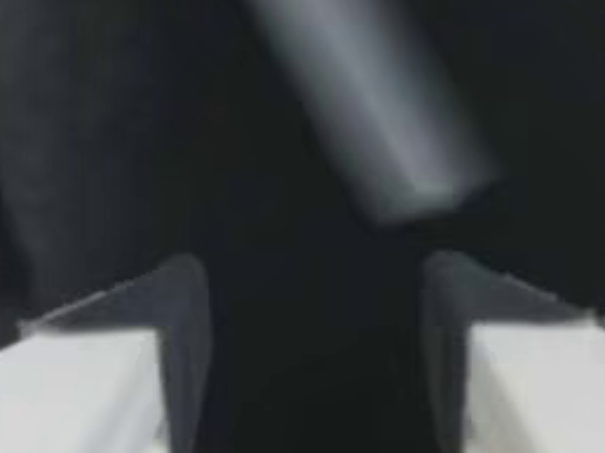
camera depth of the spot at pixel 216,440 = 0.357 metres.
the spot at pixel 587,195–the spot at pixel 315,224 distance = 0.065 metres.
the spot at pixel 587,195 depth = 0.356 metres.
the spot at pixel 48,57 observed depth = 0.358 metres.
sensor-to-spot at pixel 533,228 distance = 0.356 metres.
